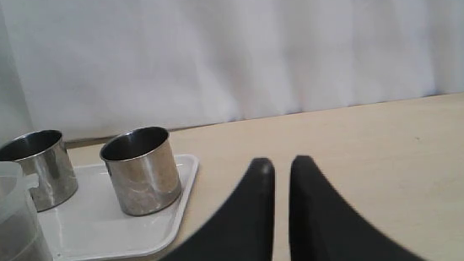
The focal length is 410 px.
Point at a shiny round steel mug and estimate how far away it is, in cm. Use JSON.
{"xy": [153, 188], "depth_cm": 50.5}
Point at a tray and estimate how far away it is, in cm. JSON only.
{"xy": [87, 229], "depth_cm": 49.9}
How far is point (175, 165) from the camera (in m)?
0.538
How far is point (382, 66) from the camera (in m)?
0.717
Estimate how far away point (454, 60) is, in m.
0.724
